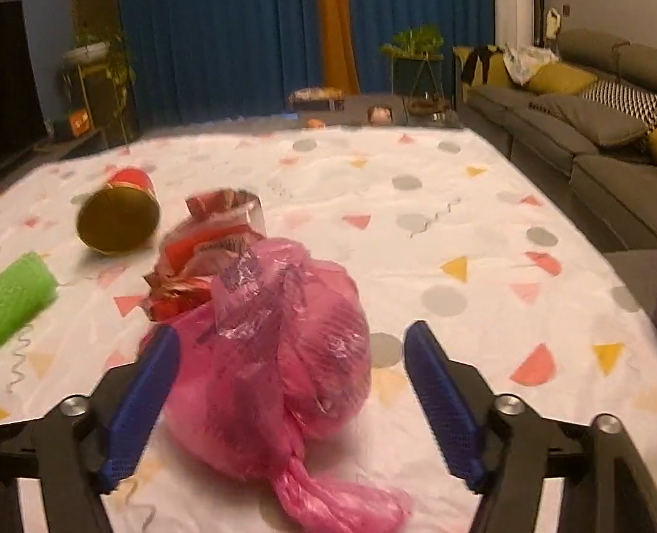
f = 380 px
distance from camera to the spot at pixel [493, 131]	198.7 centimetres
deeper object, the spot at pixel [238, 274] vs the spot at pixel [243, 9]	the spot at pixel [243, 9]
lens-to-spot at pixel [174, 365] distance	10.9 centimetres
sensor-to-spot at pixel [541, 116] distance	159.1 centimetres
